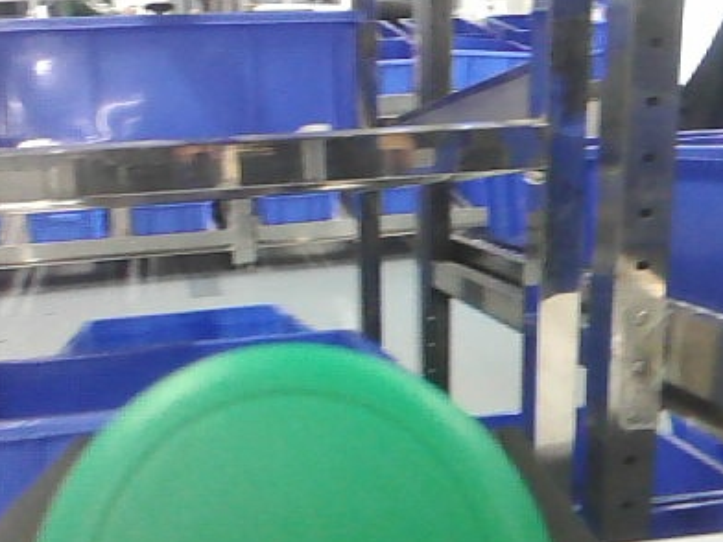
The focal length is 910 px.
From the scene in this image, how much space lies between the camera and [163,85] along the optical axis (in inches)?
42.70

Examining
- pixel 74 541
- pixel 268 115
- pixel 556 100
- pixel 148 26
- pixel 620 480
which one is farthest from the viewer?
pixel 268 115

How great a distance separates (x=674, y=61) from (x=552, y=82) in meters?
0.114

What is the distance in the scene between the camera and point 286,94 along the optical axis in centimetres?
111.9

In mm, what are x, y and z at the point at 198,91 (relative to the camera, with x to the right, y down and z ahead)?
(-198, -218, 1095)

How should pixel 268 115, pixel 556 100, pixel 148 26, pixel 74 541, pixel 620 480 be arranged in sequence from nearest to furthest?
1. pixel 74 541
2. pixel 556 100
3. pixel 620 480
4. pixel 148 26
5. pixel 268 115

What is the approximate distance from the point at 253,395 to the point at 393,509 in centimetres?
1.5

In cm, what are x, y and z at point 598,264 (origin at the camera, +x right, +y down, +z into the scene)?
(21.6, -0.6, 86.0)

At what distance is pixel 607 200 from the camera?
83.5cm

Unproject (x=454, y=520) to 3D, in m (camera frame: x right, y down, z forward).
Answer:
(0.007, 0.020, 0.075)

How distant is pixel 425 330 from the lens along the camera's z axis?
4.896 feet

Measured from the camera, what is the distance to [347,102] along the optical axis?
3.728 ft

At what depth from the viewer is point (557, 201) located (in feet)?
2.564

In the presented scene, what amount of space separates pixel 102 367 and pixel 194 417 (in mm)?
1042

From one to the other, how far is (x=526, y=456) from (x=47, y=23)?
0.975 metres

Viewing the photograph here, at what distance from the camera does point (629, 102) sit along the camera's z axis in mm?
801

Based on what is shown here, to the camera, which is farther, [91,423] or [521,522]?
[91,423]

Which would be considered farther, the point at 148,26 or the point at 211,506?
the point at 148,26

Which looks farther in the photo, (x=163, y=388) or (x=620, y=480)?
(x=620, y=480)

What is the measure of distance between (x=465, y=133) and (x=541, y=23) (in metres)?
0.109

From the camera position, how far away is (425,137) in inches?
29.05

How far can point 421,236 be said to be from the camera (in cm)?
144.3

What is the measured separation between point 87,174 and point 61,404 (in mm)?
473
